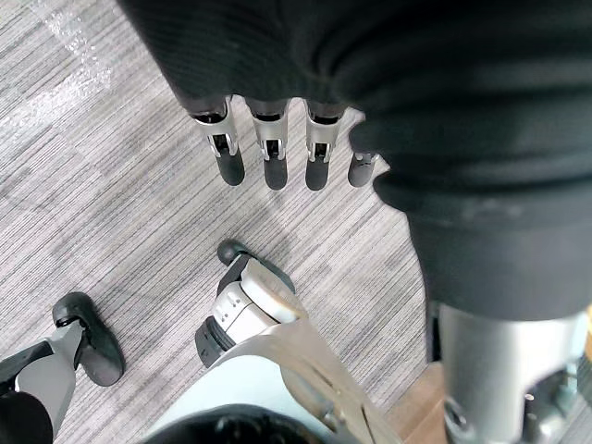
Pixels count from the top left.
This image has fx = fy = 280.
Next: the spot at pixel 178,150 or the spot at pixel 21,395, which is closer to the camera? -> The spot at pixel 21,395
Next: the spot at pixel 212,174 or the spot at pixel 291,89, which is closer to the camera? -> The spot at pixel 291,89
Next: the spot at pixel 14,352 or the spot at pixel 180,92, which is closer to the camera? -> The spot at pixel 180,92
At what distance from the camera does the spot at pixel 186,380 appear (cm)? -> Approx. 56.1 centimetres
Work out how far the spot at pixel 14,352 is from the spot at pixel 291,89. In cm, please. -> Approx. 71.5 centimetres
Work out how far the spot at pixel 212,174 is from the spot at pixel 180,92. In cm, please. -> Approx. 48.1 centimetres
